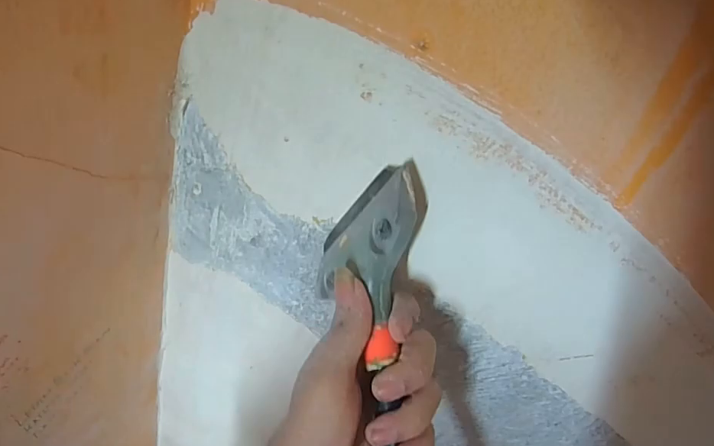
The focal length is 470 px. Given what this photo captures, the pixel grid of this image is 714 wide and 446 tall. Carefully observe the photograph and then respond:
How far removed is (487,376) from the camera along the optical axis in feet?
1.000

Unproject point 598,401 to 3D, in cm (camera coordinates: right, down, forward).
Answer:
(17.0, 10.6, 27.1)

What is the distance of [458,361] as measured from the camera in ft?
1.017

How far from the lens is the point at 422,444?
0.743 ft

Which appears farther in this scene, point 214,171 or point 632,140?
point 214,171

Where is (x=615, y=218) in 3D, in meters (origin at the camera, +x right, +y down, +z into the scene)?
(0.130, -0.008, 0.209)

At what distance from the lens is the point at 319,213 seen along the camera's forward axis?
0.964 ft

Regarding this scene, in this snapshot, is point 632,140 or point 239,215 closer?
point 632,140

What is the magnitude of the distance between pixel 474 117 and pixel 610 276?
10.9cm

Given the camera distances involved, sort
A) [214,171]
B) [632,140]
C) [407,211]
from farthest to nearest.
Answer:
[214,171] > [407,211] > [632,140]

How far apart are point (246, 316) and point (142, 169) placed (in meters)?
0.169

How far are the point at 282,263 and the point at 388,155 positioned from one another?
0.129 m

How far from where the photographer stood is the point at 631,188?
0.649 ft

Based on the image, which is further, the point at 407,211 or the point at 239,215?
the point at 239,215

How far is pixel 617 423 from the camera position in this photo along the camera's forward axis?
0.893ft

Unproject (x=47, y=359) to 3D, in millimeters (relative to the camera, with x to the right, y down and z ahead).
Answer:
(-234, 101, 291)

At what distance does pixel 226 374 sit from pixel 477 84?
41.7 cm

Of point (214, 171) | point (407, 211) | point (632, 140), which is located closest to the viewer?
point (632, 140)

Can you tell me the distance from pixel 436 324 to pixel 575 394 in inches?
4.33

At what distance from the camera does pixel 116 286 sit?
13.09 inches

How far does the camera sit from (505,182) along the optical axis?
8.99 inches

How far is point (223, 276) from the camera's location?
0.378 metres

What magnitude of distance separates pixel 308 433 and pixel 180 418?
50.8 cm
